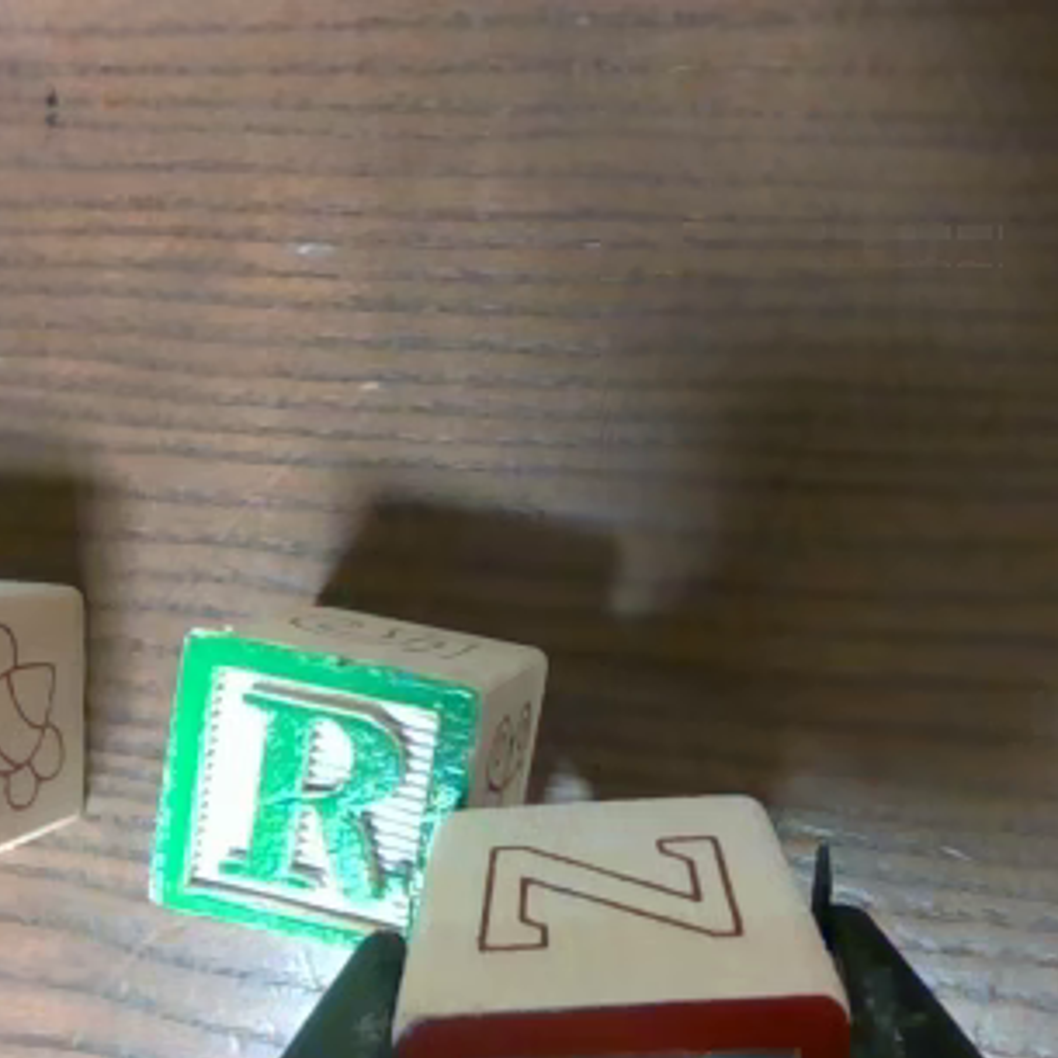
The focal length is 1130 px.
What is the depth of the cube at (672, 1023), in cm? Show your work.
Real size ≈ 3.0 cm
Edges: (397, 1023), (848, 1023)
Size in the image = 848 - 397 = 451 px
Depth = focal length × real size / size in the image = 1130 × 3.0 / 451 = 7.5 cm
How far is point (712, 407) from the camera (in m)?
0.13
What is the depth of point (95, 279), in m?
0.14
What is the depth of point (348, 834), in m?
0.10
